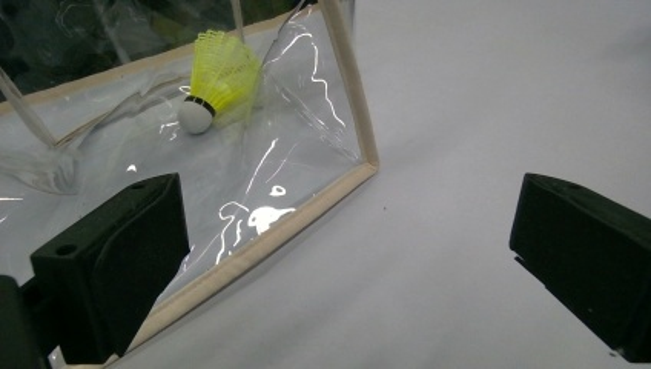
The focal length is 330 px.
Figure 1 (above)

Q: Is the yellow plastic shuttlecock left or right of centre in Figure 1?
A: Left.
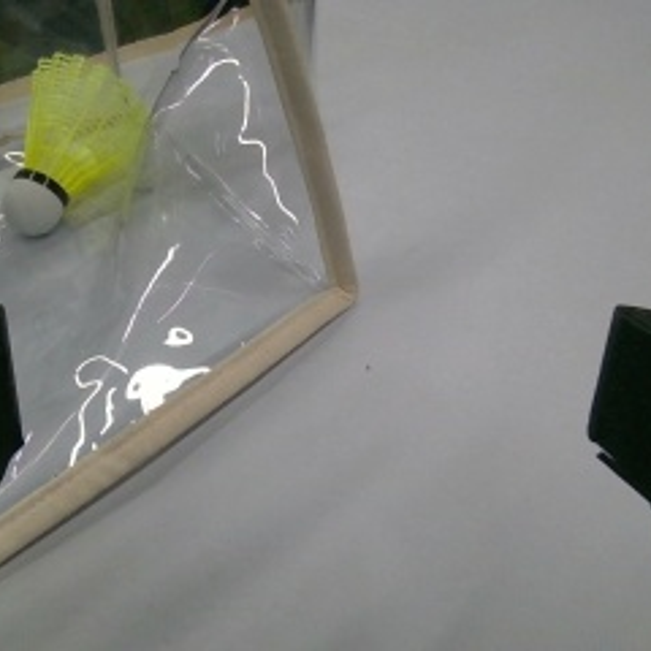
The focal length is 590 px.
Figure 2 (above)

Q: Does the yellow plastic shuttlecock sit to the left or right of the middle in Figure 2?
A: Left.
